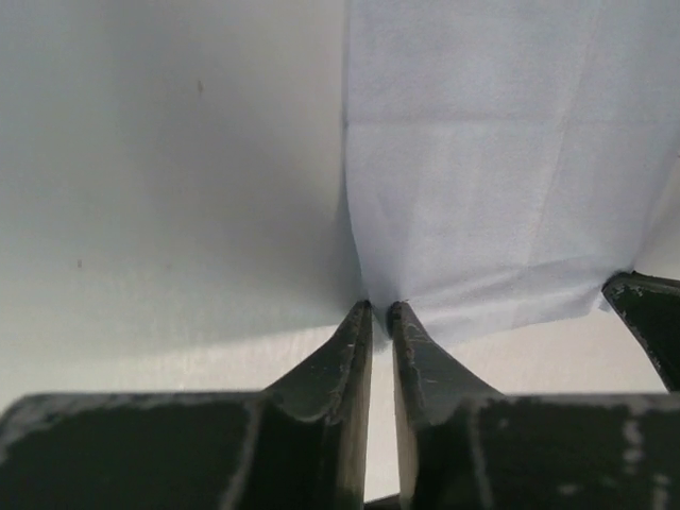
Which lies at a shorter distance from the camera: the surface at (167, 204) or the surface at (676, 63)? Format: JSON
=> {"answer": "surface at (167, 204)"}
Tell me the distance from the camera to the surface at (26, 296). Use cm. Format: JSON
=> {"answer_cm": 12}
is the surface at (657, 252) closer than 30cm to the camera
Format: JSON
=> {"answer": true}
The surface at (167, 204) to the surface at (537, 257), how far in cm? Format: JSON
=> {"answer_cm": 13}
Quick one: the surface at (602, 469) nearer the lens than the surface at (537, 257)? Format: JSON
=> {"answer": true}
